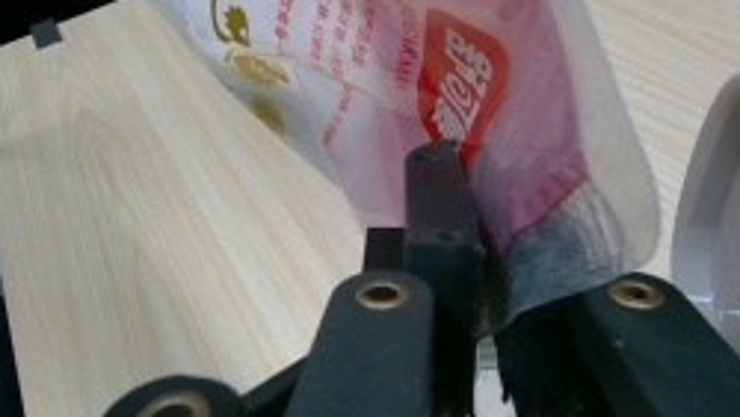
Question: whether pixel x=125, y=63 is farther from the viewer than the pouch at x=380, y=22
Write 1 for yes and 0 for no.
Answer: 1

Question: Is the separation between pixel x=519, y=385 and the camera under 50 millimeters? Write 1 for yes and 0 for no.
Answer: 0

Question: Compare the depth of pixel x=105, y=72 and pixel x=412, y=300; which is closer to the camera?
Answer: pixel x=412, y=300

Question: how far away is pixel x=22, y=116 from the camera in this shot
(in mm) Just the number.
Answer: 465

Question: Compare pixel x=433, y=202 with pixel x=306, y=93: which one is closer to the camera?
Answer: pixel x=433, y=202

